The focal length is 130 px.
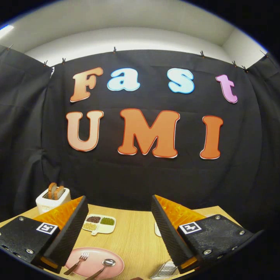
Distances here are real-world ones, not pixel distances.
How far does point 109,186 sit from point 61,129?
0.606 metres

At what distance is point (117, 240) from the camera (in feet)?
1.172

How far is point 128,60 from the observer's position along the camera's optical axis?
2.500ft

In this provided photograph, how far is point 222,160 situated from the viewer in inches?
27.84

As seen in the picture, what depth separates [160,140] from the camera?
752mm

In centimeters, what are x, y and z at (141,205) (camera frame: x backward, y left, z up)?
(-77.1, -2.5, -51.3)

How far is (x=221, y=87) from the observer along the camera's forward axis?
2.260ft

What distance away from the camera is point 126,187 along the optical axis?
782 mm

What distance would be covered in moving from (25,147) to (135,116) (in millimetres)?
861

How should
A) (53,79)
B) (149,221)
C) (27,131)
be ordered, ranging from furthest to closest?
(53,79), (27,131), (149,221)

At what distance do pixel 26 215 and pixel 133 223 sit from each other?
1.885 feet

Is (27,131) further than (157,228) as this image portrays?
Yes

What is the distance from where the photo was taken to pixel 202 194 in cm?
72.5

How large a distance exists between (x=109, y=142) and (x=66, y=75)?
78.5 centimetres

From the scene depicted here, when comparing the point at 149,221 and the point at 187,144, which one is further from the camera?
the point at 187,144

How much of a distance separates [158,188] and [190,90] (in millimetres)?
740

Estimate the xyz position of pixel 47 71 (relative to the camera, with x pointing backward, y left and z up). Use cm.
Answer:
(-77.6, 81.5, 75.5)

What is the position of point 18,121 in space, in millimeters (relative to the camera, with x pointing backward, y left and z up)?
(-597, 864, 176)

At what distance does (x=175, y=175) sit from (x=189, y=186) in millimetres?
140

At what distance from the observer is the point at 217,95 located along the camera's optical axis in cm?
69.7

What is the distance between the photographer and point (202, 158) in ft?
2.375

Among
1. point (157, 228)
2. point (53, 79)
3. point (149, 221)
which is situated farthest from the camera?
point (53, 79)

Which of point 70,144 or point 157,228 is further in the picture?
point 70,144
